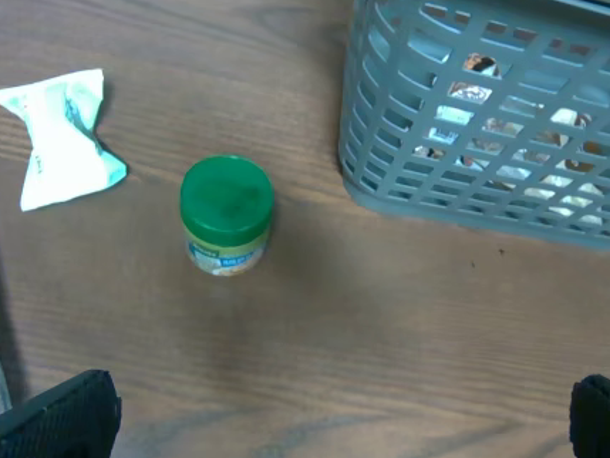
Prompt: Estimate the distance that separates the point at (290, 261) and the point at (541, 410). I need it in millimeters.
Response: approx 254 mm

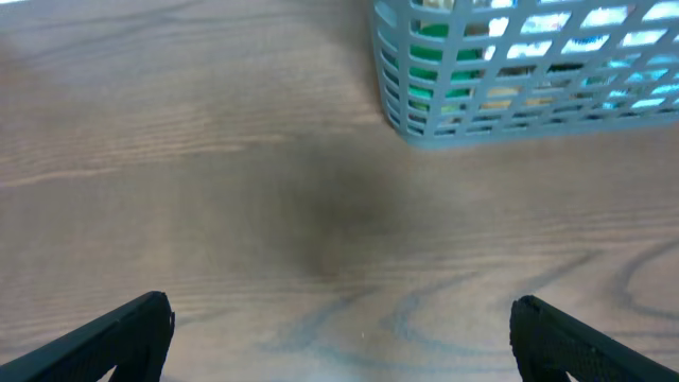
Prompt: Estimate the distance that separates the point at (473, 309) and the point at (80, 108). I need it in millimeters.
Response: approx 540 mm

